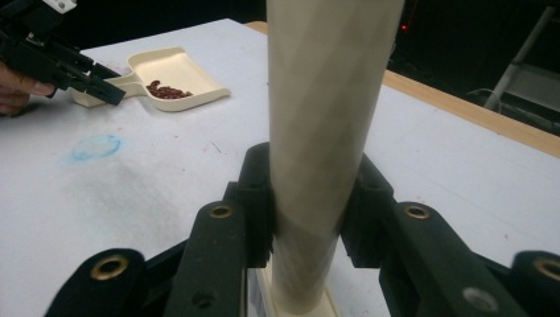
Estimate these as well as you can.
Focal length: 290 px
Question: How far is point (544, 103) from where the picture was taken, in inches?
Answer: 51.9 inches.

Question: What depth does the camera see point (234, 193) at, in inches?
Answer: 3.2 inches.

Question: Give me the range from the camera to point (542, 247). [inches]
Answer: 9.6 inches.

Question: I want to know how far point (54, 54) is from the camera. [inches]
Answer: 13.2 inches.

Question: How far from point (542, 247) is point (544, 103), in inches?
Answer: 59.3 inches.

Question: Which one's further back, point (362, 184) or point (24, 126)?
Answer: Point (24, 126).

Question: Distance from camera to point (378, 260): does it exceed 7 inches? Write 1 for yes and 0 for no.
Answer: 0

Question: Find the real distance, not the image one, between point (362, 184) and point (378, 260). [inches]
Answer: 0.9 inches.

